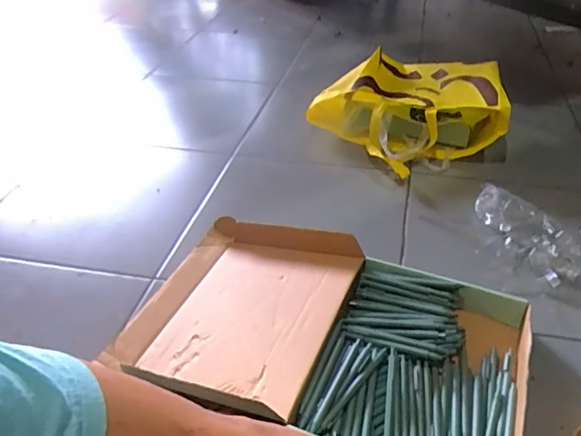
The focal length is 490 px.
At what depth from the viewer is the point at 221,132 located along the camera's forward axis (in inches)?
49.79

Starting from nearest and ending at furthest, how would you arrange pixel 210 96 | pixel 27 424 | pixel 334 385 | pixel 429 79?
pixel 27 424, pixel 334 385, pixel 429 79, pixel 210 96

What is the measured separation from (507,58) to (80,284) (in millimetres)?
1642

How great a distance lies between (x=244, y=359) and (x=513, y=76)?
1641 mm

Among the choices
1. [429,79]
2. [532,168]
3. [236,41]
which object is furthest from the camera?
[236,41]

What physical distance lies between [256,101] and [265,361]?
0.905 metres

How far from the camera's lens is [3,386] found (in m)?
0.208

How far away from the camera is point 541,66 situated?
1.715m

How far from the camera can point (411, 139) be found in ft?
3.721

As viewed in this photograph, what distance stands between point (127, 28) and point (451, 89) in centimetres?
131.1

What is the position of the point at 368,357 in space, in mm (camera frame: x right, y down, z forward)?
(104, 186, 645)

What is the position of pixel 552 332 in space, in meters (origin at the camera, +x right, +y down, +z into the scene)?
(0.382, 0.167, 0.686)

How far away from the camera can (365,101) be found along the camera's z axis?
3.661 ft

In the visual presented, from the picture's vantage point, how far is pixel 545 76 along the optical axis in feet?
5.710

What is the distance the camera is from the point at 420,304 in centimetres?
70.7

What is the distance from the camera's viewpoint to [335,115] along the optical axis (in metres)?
1.183

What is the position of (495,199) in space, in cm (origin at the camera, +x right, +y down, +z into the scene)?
(38.5, -3.4, 88.9)

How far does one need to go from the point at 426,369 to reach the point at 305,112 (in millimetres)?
705

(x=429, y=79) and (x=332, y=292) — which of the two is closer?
(x=332, y=292)

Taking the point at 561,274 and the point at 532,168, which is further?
the point at 532,168

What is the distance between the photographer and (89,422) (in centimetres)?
22.7

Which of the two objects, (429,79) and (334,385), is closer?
(334,385)

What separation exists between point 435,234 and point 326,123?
43.8cm
